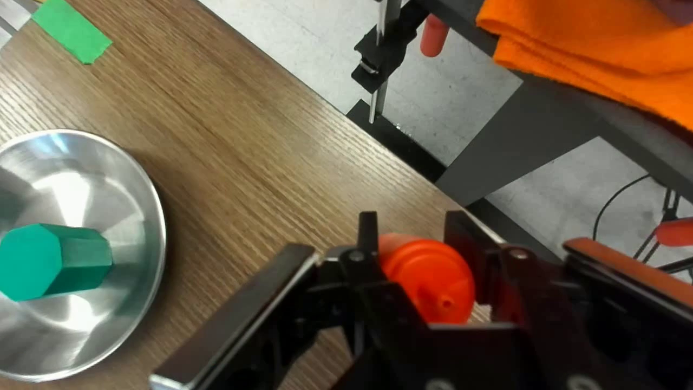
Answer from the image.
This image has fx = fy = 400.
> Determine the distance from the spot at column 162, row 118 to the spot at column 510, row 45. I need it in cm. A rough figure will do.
Around 22 centimetres.
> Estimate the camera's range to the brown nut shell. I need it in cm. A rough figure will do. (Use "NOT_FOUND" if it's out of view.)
NOT_FOUND
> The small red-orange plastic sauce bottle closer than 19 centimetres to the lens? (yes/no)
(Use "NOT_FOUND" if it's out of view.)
Yes
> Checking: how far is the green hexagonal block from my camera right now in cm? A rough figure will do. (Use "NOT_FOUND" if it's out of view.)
It's roughly 20 centimetres from the lens.
